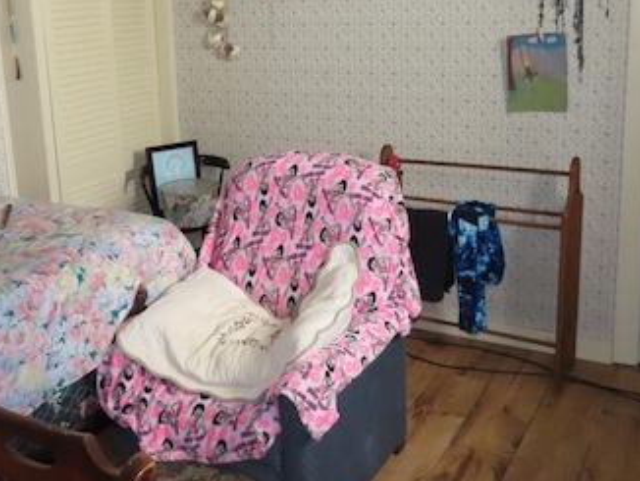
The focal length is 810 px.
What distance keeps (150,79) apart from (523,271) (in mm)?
1928

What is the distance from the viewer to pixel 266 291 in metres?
2.60

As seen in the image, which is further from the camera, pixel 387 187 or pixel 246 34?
pixel 246 34

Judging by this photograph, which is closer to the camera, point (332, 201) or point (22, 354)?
point (22, 354)

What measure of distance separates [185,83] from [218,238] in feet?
4.64

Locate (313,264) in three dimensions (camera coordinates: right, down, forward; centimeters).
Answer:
(-2, 7, 255)

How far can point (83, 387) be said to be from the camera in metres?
2.44

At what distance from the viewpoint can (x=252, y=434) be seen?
211 centimetres

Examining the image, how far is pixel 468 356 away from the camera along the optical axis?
11.1ft

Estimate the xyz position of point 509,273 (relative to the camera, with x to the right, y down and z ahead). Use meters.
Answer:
(0.76, 0.13, 3.36)

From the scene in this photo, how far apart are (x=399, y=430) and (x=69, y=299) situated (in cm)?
111

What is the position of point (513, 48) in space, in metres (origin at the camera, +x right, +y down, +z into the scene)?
(0.75, -0.75, 3.10)

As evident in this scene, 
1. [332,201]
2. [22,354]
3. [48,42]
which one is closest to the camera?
[22,354]

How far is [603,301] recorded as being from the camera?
3.23 m

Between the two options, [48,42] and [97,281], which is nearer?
[97,281]

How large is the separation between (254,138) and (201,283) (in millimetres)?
1401

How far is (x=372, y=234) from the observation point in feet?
8.19

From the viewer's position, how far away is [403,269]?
255 cm

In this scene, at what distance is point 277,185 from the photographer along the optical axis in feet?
8.61

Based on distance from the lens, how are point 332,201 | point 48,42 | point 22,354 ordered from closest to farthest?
point 22,354
point 332,201
point 48,42

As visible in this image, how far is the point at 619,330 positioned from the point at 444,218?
0.81 metres

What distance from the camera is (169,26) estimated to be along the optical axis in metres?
3.79

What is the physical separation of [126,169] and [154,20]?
0.74 metres
